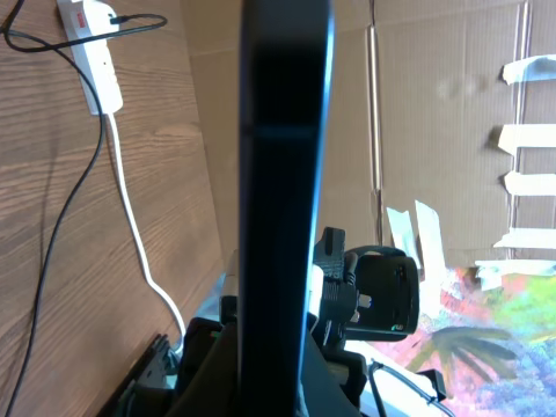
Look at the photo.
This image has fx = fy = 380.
**Question:** From the camera's point of view, is the surface at (129, 285) or the surface at (26, 61) farther away?
**Answer:** Farther: the surface at (129, 285)

**Question:** Estimate depth: the surface at (82, 372). Roughly is fine.
**Answer:** It's 50cm away.

**Question:** The surface at (16, 218) and the surface at (292, 238): which of them is farther from the lens?
**Answer:** My answer is the surface at (16, 218).

**Question:** Tell me the distance from the viewpoint to the surface at (60, 336). Roughly is fine.
**Answer:** About 46cm from the camera.

**Question:** For this image, is the surface at (226, 364) less than 10cm away from the camera? (yes/no)
**Answer:** Yes

